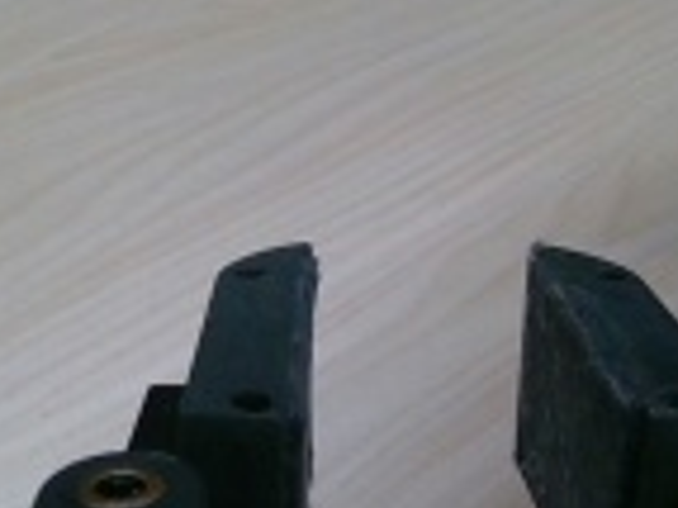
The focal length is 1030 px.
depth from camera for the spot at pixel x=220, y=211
14.1 inches.

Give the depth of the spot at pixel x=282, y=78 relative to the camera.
16.4 inches.

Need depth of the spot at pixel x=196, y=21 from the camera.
17.0 inches.

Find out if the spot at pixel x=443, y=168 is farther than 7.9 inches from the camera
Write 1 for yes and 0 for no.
1

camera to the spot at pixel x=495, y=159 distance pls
15.9 inches.

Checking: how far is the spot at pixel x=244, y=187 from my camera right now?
14.5 inches.

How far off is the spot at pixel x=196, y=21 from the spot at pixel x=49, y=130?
3.6 inches.

